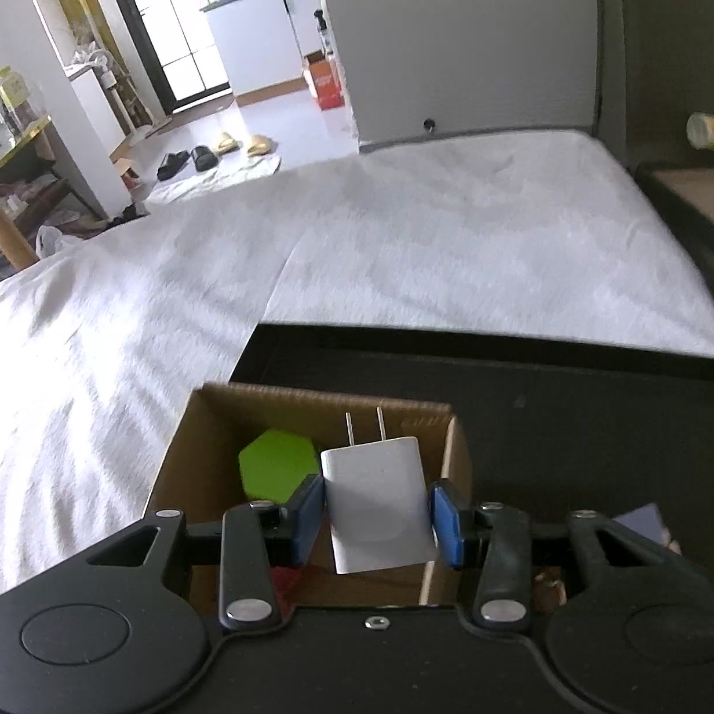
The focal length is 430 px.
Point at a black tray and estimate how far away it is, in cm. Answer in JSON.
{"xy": [597, 418], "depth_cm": 27.7}
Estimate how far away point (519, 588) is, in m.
0.061
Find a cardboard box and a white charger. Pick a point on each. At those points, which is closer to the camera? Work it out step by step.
Cardboard box: pixel (307, 400), depth ≈ 22.0 cm
White charger: pixel (379, 505), depth ≈ 12.4 cm
Depths: 12.4 < 22.0
Closer: white charger
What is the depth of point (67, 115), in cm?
114.8
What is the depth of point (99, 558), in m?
0.067
